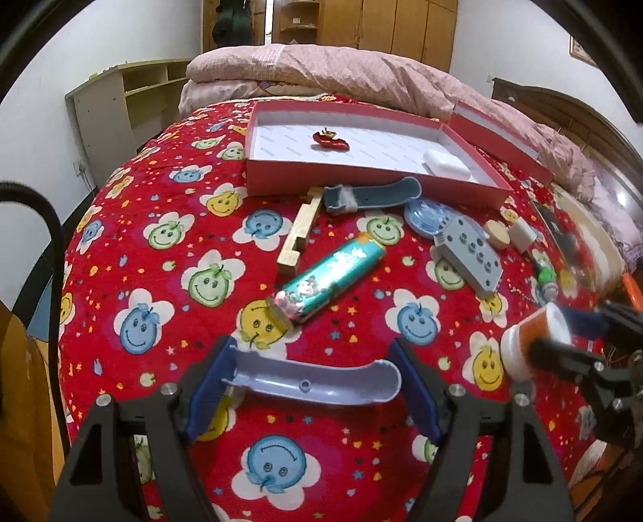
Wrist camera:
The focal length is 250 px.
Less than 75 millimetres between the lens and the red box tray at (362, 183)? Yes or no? No.
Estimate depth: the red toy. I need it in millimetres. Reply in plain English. Looking through the camera, the red toy is about 234 millimetres away.
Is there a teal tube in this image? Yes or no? Yes.
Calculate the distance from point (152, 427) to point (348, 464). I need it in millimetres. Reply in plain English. Point (152, 427) and point (348, 464) are 85 millimetres apart.
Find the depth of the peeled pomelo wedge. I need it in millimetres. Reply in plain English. I don't see the peeled pomelo wedge anywhere in the frame.
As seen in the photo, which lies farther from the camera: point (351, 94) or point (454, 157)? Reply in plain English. Of point (351, 94) and point (454, 157), the one farther from the camera is point (351, 94).
